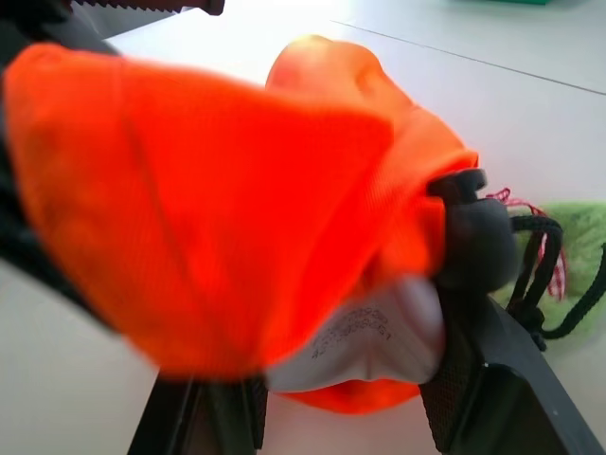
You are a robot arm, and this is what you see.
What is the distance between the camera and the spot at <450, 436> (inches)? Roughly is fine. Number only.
3
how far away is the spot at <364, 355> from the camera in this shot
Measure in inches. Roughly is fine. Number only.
3
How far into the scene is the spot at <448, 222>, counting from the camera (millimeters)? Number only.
61
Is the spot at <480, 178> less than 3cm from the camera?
No
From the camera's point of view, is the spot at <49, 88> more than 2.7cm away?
Yes
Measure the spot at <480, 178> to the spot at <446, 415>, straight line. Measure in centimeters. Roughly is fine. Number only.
4
